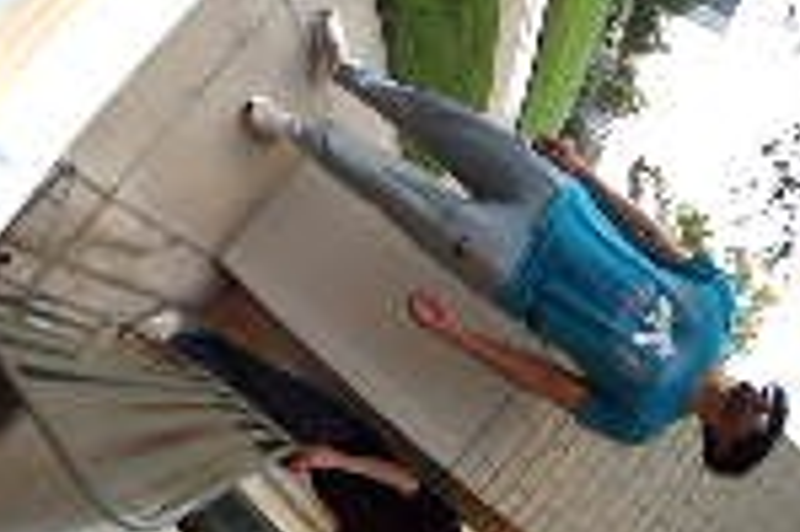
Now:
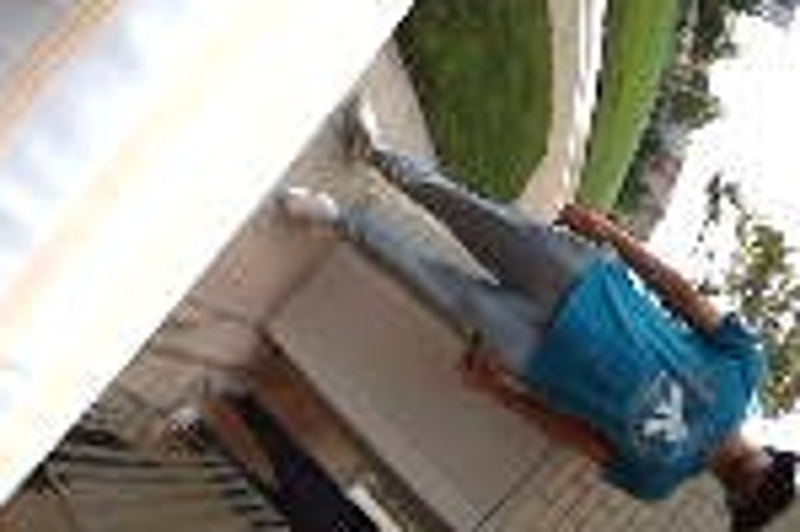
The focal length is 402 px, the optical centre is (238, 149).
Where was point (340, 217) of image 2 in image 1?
[305, 131]
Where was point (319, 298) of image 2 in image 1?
[279, 222]
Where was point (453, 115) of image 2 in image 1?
[412, 49]
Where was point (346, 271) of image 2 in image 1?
[310, 190]
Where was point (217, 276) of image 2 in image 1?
[173, 193]
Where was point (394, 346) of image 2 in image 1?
[359, 272]
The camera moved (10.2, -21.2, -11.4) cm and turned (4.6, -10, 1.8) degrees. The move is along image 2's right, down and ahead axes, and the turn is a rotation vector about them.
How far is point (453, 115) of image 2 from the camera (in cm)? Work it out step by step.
Same point in image 1: (412, 49)
Lens distortion: too large to triangulate
Depth ≈ 190.0 cm
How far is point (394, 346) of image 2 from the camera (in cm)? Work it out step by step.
Same point in image 1: (359, 272)
Lens distortion: too large to triangulate
Depth ≈ 140.2 cm
